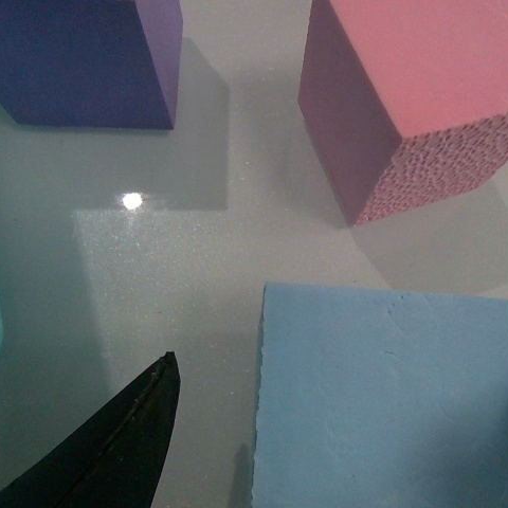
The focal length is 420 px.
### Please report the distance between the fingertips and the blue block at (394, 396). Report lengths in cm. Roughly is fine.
2 centimeters

